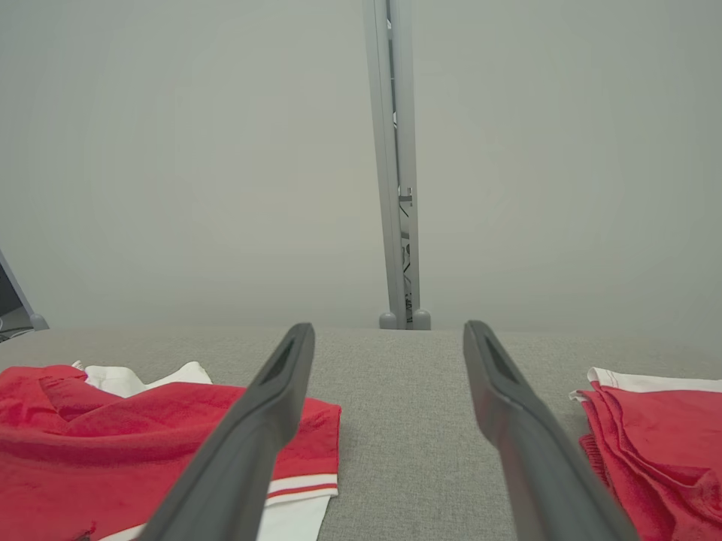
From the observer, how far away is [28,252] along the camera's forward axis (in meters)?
0.940

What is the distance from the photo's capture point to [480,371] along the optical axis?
0.086 metres

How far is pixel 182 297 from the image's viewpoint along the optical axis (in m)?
0.899

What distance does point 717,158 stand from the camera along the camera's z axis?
22.41 inches

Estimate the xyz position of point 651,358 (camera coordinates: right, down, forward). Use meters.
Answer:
(0.330, 0.100, 0.391)

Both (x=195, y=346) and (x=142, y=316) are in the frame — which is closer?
(x=195, y=346)

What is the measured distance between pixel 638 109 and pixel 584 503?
0.723 m

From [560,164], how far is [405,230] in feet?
0.972

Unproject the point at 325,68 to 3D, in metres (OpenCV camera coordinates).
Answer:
(-0.061, -0.341, 0.659)

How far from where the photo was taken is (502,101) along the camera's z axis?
2.036 feet

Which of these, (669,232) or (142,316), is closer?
(669,232)

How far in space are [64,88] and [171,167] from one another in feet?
0.815

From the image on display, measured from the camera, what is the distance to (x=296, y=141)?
71.4cm

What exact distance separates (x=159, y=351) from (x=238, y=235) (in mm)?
356

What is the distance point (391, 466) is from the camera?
0.921ft

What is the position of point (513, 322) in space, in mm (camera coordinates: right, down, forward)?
(320, 110, 761)

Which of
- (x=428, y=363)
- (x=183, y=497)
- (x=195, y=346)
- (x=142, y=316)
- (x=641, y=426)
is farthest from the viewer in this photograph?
(x=142, y=316)

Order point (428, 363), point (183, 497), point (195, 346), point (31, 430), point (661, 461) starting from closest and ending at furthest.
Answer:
point (183, 497) → point (661, 461) → point (31, 430) → point (428, 363) → point (195, 346)

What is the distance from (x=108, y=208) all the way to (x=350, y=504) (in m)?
0.860

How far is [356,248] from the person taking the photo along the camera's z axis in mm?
768

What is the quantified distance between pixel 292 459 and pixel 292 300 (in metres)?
0.582

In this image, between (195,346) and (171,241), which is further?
(171,241)

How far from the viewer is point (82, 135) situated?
79.5 centimetres
